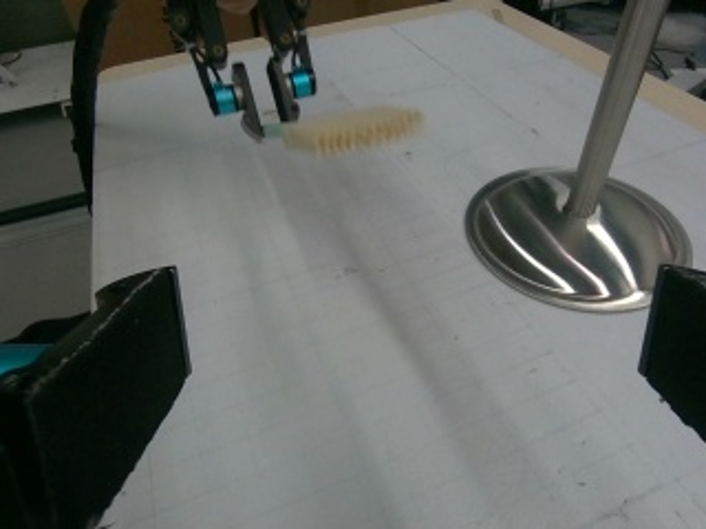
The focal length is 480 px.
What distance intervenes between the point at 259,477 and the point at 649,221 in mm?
294

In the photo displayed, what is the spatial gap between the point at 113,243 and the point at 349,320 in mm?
191

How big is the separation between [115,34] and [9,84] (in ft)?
1.957

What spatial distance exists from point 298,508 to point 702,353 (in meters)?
0.187

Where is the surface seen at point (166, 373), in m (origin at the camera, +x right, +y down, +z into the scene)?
(-0.032, 0.019, 0.083)

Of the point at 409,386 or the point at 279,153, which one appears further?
the point at 279,153

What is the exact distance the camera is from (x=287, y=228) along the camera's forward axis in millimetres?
352

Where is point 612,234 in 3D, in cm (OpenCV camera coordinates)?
(17.1, -2.0, 31.2)

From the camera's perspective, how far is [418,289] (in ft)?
0.991

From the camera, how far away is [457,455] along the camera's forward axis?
8.91 inches

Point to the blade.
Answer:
(354, 128)

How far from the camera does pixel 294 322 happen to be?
0.951 ft

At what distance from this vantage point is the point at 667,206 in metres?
0.343

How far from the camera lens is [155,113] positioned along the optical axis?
49.5 cm

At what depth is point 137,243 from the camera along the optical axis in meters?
0.351

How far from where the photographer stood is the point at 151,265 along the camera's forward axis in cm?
33.3

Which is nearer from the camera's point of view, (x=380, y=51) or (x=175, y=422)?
(x=175, y=422)

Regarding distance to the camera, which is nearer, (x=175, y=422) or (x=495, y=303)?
(x=175, y=422)
